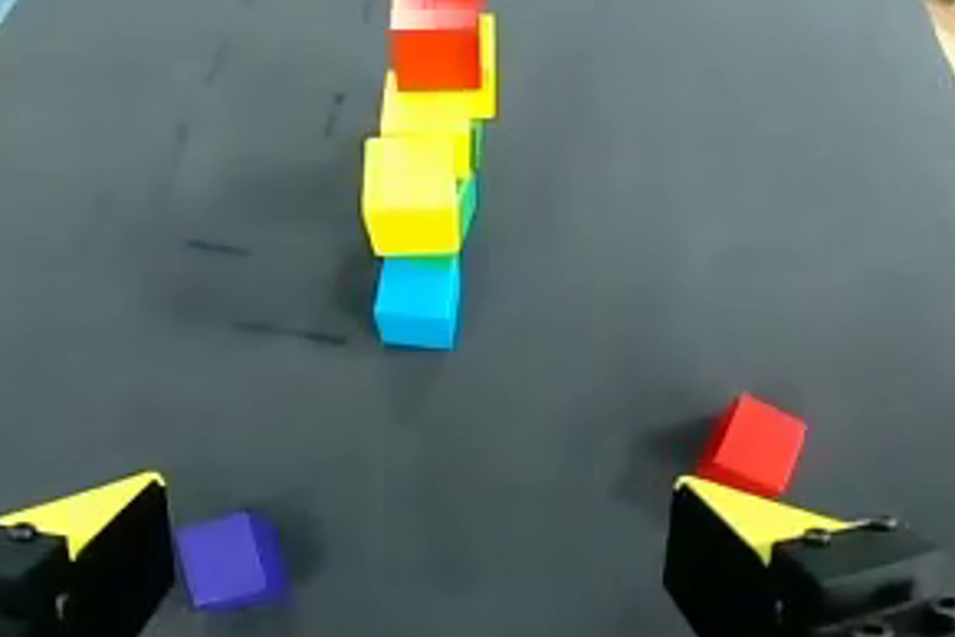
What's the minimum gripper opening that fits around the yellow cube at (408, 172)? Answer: 3.1 centimeters
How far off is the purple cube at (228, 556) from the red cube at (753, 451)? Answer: 19.4 centimeters
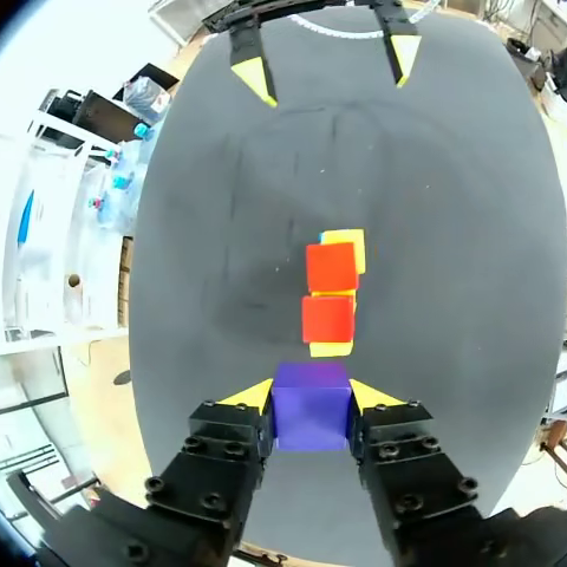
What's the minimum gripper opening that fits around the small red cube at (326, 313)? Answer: 3.2 centimeters
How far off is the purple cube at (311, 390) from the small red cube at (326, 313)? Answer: 7.2 centimeters
